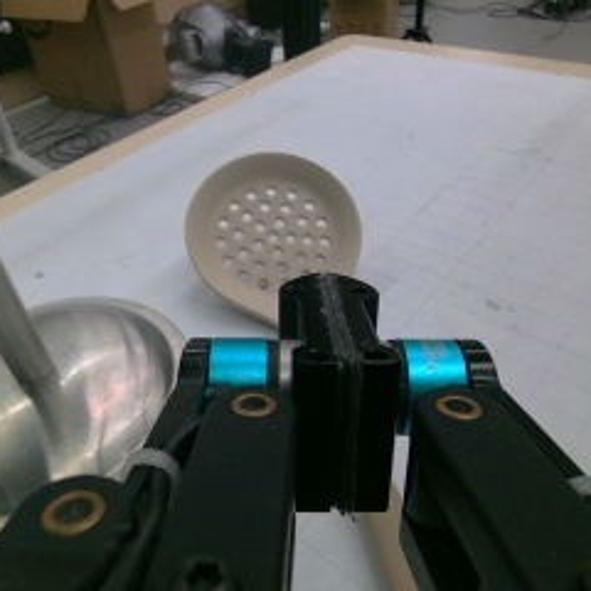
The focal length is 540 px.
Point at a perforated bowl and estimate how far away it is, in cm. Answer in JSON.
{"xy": [272, 230], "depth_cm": 31.7}
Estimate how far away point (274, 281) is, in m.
0.31
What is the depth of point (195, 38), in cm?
243.3
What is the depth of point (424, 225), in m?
0.36
